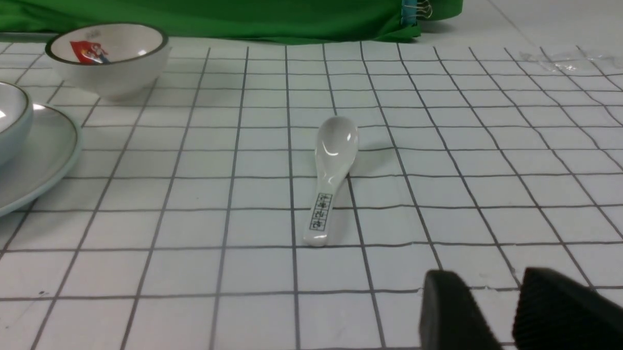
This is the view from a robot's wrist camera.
Work out which of the spot at x=588, y=85 and the spot at x=40, y=128 is closer to the camera. Reply in plain English.
the spot at x=40, y=128
Is there a printed spoon in this image? Reply YES or NO.
YES.
Give a pixel on a black-rimmed bowl, and its distance along the optical axis in m.
x=114, y=72, 0.43 meters
